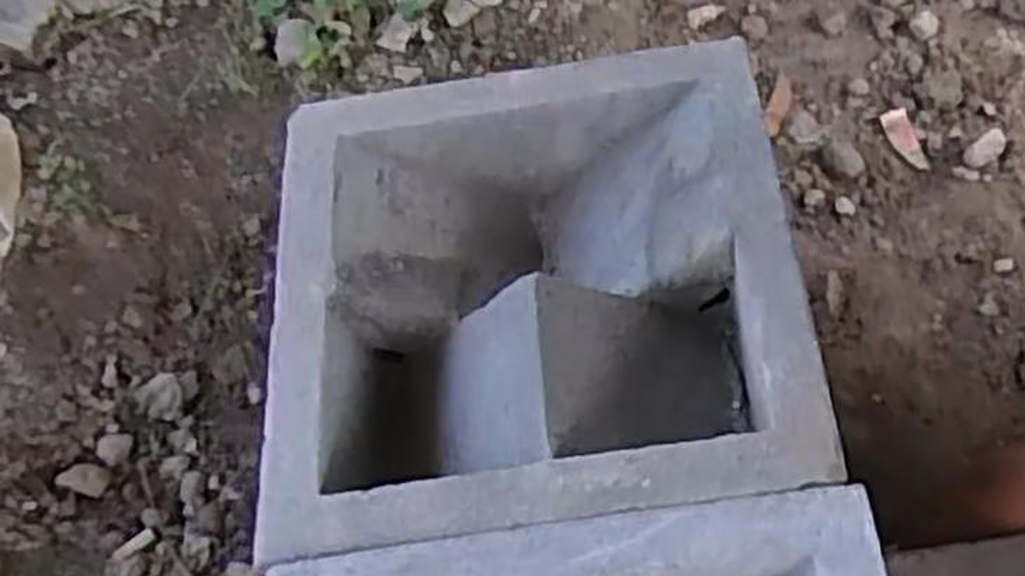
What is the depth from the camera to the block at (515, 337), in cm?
41.8
